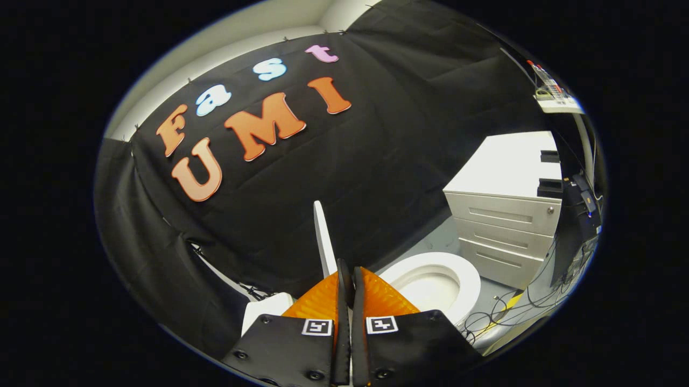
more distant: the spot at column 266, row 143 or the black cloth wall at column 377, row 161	the black cloth wall at column 377, row 161
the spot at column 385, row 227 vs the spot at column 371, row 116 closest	the spot at column 371, row 116
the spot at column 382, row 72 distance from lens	0.95m
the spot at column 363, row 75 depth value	0.93m
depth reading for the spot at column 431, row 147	1.16m
